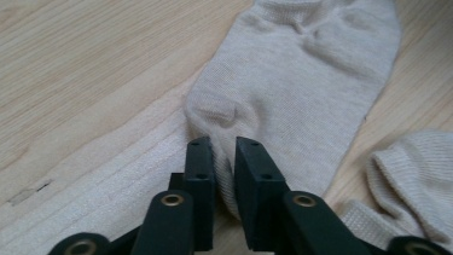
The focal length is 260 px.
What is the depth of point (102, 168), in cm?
11.8
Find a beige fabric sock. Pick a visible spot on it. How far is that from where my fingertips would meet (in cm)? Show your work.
Where the fingertips would meet: pixel (219, 162), depth ≈ 11.4 cm
Beige fabric sock: pixel (284, 92), depth ≈ 11.8 cm
Ahead = object depth − fingertip depth = 11.8 − 11.4 = 0.4 cm
Right of the fingertips ≈ 3.0 cm
Down from the fingertips ≈ -3.1 cm
Distance = √(ahead² + right² + down²) = √(0.4² + 3.0² + (-3.1)²) = 4.3 cm
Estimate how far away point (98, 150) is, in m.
0.121
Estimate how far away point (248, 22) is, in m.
0.154
